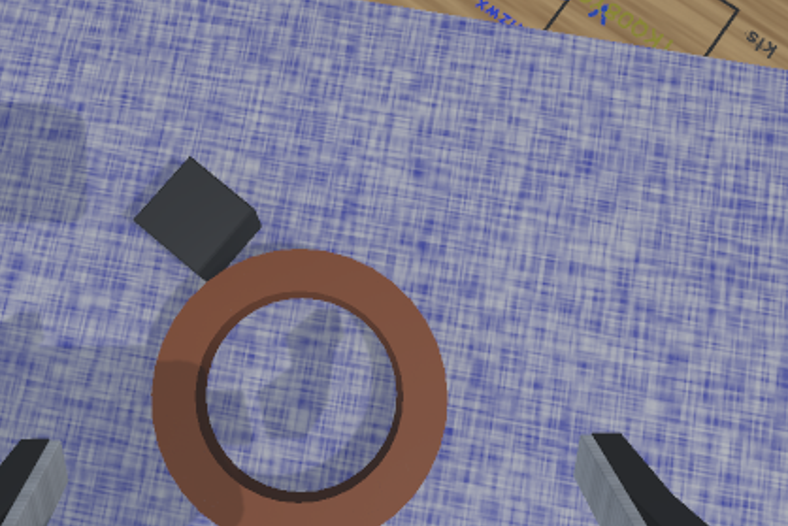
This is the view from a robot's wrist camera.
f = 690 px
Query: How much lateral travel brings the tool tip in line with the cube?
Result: Left: 44 millimeters
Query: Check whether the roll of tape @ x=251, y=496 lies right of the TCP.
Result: No
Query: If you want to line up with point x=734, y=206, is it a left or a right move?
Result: Right
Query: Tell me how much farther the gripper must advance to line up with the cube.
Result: 124 millimeters
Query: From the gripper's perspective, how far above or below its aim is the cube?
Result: Up: 9 millimeters
